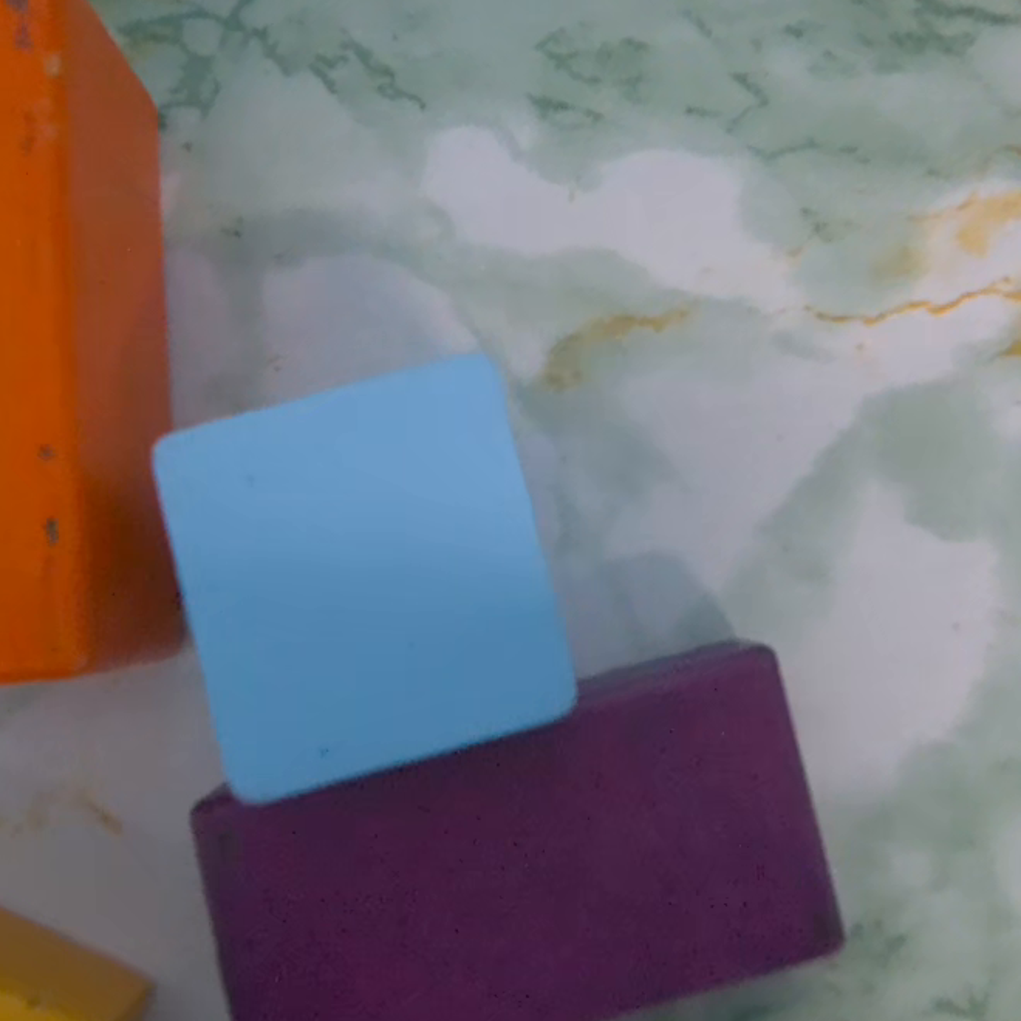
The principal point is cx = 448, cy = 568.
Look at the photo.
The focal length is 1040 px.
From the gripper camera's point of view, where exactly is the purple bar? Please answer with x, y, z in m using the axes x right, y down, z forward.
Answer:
[0.001, 0.033, 0.102]
